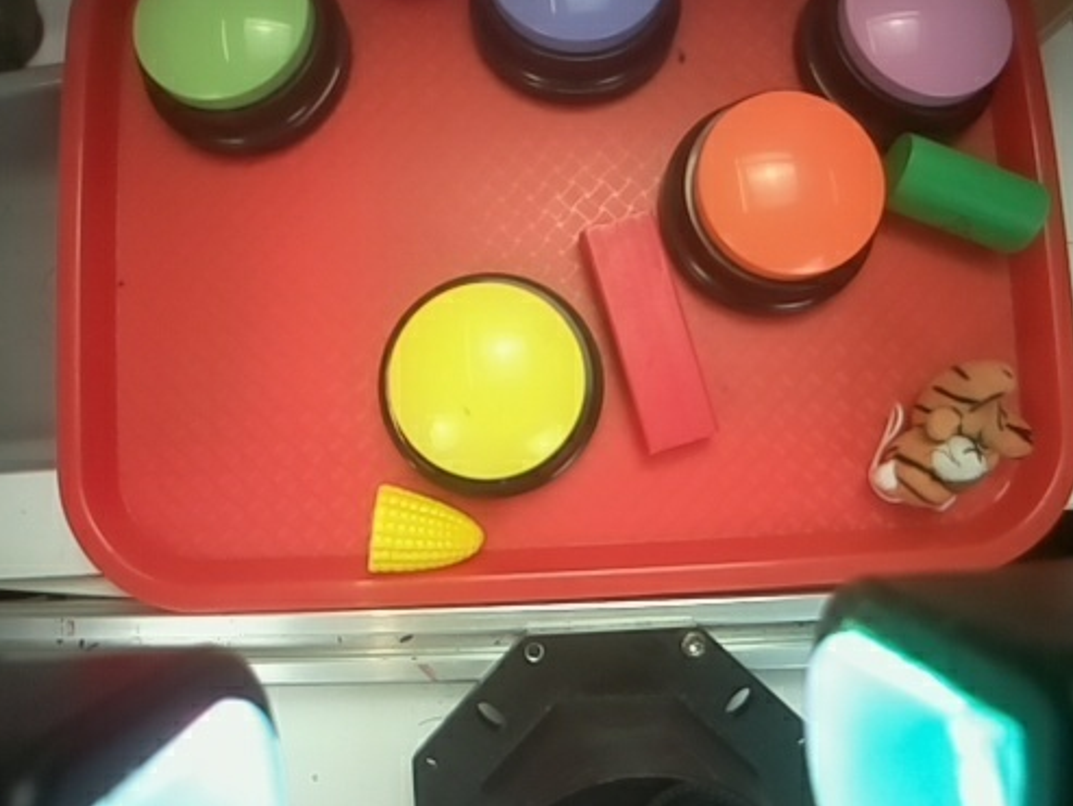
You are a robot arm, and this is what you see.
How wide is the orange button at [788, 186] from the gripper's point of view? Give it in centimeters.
7.5 cm.

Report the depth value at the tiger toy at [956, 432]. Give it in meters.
0.267 m.

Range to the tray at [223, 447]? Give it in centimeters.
28.8 cm.

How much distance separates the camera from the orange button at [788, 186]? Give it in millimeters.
263 mm.

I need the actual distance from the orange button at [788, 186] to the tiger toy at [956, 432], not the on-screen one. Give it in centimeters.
11.2 cm.

